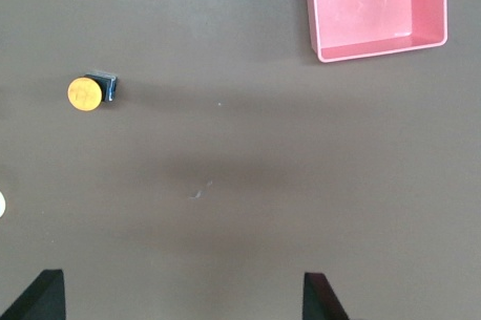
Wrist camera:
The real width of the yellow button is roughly 39mm.
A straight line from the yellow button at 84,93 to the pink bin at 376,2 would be 372mm long.
